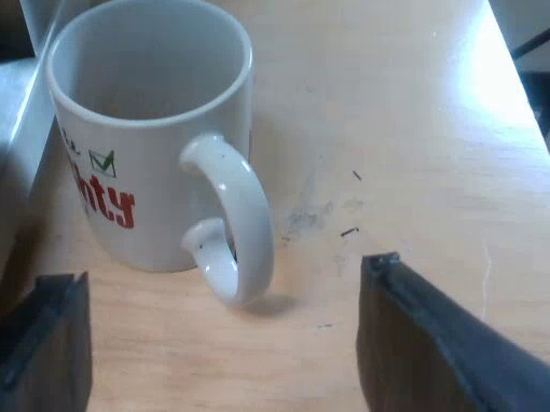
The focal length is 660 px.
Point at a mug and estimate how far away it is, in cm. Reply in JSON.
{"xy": [142, 148], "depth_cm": 24.3}
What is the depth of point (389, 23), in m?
0.431
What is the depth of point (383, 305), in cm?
11.0
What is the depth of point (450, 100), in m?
0.381
